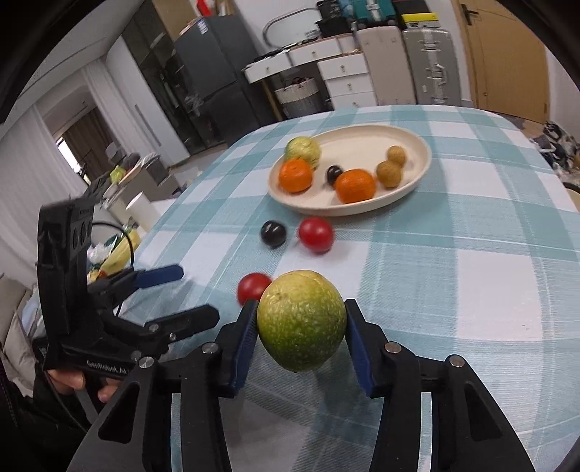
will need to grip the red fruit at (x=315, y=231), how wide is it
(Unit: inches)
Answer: Probably around 1.3 inches.
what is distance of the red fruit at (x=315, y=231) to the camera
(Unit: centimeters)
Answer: 18.5 centimeters.
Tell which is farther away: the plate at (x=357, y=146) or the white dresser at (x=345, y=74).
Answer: The white dresser is farther.
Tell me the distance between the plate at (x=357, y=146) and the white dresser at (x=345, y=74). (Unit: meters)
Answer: That's roughly 1.600 meters.
